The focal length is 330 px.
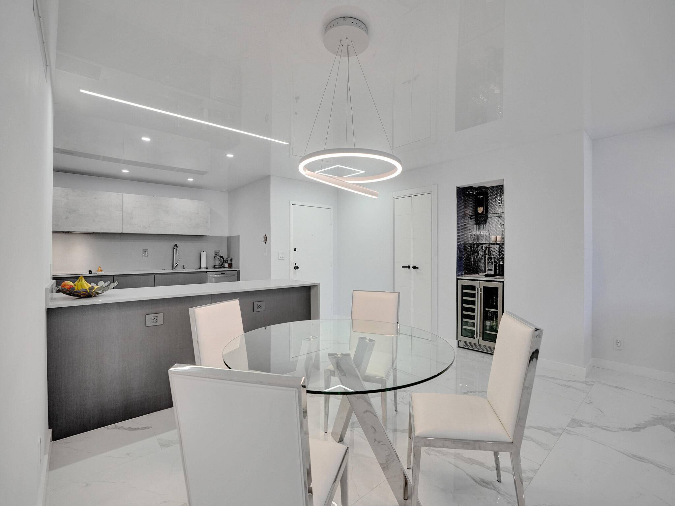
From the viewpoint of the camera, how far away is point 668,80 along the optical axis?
2.45 m

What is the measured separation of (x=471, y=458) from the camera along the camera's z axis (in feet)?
6.54

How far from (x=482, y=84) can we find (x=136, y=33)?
7.53 feet

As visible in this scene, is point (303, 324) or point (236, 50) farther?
point (303, 324)

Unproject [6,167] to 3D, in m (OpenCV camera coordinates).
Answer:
(-0.90, -0.23, 0.90)

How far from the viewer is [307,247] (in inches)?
223

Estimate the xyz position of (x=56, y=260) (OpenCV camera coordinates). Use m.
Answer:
(-4.24, 0.11, 5.02)

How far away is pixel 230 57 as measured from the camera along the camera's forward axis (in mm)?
2160

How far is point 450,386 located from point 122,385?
2685mm

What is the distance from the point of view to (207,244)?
646 centimetres

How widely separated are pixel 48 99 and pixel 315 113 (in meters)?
1.91

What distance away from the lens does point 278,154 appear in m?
4.21

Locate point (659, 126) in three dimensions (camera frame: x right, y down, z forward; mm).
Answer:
(3144, -1235, 3250)

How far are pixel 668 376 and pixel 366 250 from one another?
378 cm

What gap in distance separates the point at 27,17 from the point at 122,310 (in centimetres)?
182

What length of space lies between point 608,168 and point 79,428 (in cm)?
522

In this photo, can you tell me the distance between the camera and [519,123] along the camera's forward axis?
3.19m

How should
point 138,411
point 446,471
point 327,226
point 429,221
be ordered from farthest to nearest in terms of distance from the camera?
point 327,226 > point 429,221 > point 138,411 > point 446,471

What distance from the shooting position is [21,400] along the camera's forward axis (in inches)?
42.0

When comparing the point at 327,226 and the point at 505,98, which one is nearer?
the point at 505,98

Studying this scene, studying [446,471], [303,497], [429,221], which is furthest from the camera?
[429,221]

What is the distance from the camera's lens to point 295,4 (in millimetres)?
1696
